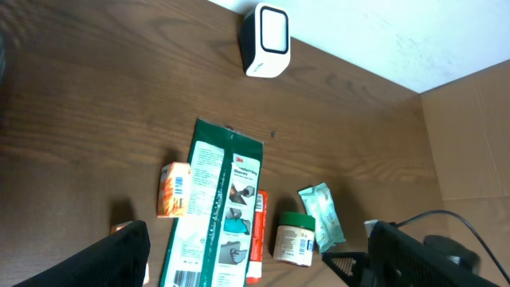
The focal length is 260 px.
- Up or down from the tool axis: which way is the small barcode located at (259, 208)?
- Down.
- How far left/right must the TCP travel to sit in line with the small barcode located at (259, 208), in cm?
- Right by 0.5 centimeters.
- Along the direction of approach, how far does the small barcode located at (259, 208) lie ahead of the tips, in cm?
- 29.9 centimeters.
